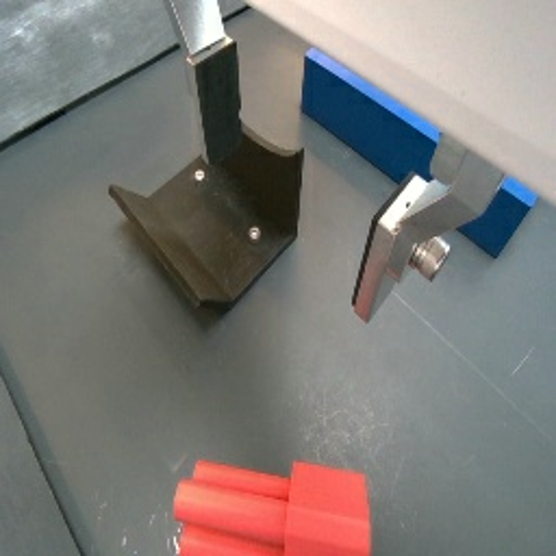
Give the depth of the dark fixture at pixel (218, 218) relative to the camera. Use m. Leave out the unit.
0.303
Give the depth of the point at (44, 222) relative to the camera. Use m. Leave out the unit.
0.309
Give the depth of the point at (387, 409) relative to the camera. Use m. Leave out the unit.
0.238
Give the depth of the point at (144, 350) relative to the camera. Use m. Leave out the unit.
0.256
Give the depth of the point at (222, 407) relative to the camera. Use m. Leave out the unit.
0.238
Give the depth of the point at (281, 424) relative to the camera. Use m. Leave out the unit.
0.234
